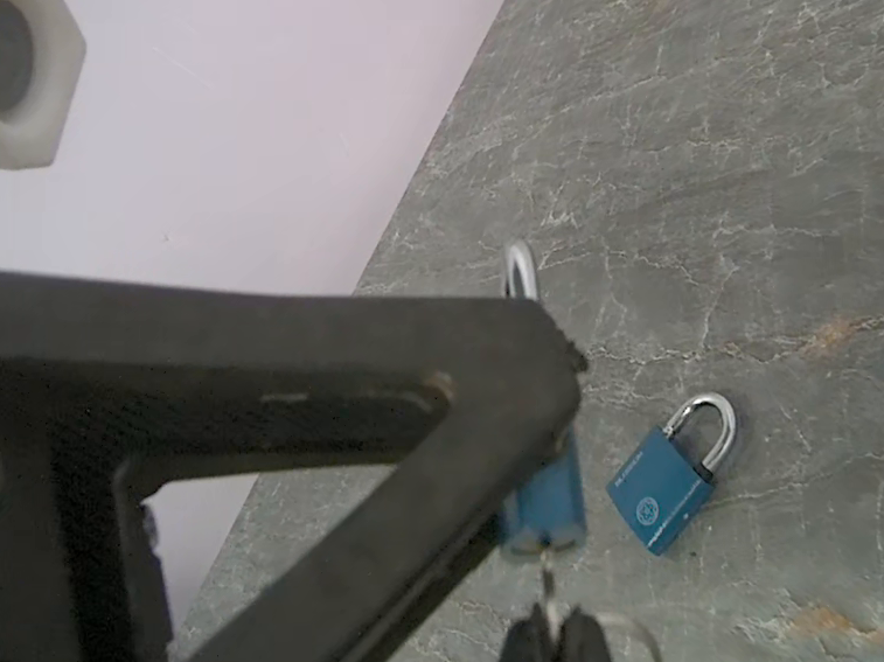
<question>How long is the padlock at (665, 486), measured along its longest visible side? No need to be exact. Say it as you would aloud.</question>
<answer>Six centimetres.</answer>
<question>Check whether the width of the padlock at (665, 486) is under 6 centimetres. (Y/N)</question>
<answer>Y.</answer>
